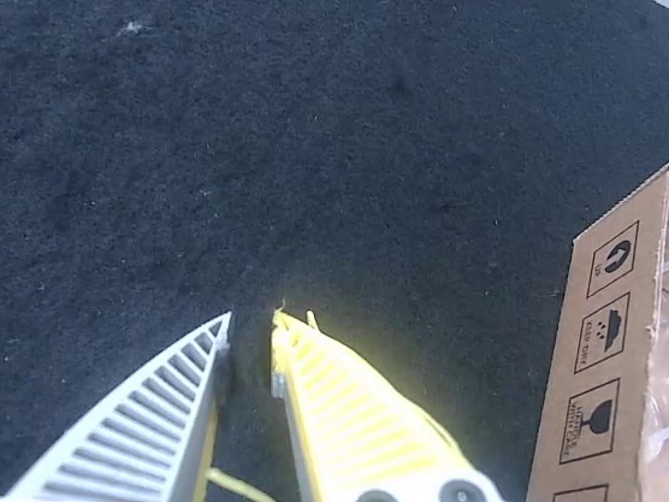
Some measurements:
The box @ (603,368) sits 16.6 cm from the camera.
The photo places the spot at (349,10) at a depth of 27.5 cm.
The distance from the camera to the spot at (331,89) is 24.3 cm.
The spot at (633,364) lies at roughly 15.4 cm from the camera.
The depth of the spot at (608,82) is 29.6 cm.
Of the spot at (443,278) and the spot at (477,131), the more remote from the camera is the spot at (477,131).
The direct distance between the box @ (603,368) and the spot at (608,82) works out to 18.9 cm.
